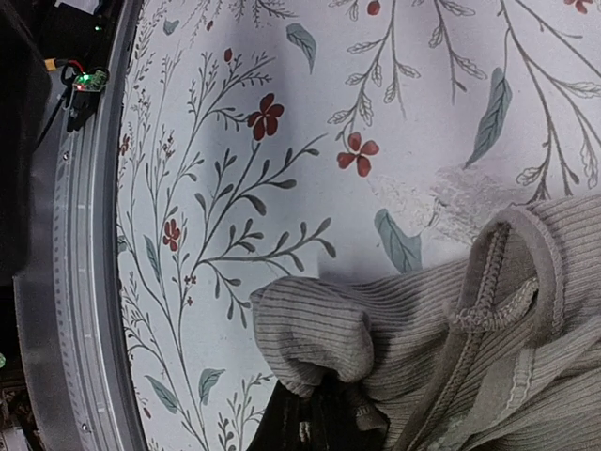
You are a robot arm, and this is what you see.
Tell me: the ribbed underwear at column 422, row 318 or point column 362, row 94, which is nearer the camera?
The ribbed underwear at column 422, row 318

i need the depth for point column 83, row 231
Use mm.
229 mm

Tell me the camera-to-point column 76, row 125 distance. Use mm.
258 mm

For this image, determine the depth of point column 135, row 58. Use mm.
210 mm

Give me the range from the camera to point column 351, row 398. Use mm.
89 mm

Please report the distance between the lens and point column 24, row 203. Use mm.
69 mm

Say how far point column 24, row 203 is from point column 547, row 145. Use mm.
154 mm

